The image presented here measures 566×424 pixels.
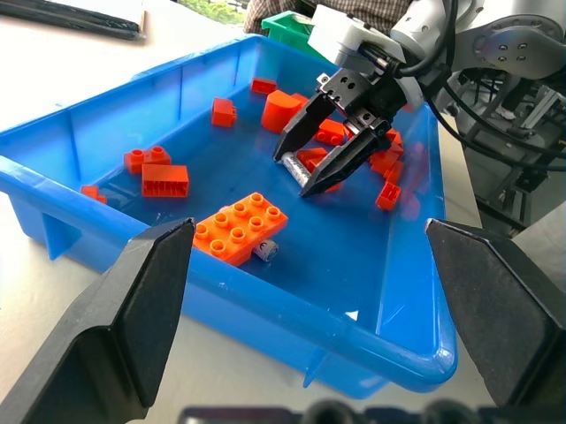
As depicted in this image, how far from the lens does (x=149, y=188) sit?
0.232 metres

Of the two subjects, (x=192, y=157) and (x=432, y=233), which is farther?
(x=192, y=157)

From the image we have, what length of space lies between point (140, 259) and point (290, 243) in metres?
0.173

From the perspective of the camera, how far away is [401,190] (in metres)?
0.312

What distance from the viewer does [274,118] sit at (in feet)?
1.152

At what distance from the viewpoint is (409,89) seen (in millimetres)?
263

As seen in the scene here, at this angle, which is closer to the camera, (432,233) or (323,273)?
(432,233)

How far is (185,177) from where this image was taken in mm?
237

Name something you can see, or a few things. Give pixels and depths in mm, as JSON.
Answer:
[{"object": "large orange brick", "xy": [240, 232], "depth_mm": 203}]

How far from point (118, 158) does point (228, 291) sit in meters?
0.161

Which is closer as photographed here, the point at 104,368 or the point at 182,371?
the point at 104,368

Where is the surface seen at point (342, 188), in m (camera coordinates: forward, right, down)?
(0.313, 0.054, -0.019)

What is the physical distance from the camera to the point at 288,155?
1.021ft

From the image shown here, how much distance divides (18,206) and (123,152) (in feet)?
0.294

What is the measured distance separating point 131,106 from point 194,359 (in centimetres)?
17.2

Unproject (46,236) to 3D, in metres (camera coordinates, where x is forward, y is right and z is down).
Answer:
(0.162, -0.110, 0.012)

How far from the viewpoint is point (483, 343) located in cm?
7.6

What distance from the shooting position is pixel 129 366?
0.211 feet
